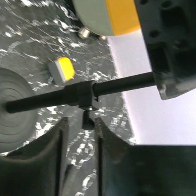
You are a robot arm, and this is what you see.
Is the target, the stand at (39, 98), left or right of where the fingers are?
left
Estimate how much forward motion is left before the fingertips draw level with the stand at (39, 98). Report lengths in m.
0.044
